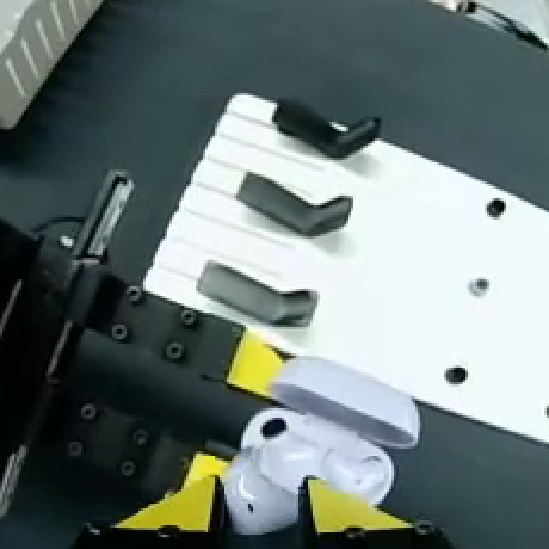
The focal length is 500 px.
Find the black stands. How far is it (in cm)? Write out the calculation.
Location: (292, 199)
Endpoints: (235, 193), (346, 221)
Apparent size = sqrt((346 - 235)^2 + (221 - 193)^2) = 114 px
Real size: about 6.8 cm
Depth = focal length * real size / apparent size = 500 * 6.8 / 114 = 29.8 cm
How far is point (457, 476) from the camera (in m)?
0.288
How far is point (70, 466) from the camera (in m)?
0.285
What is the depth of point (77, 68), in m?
0.360
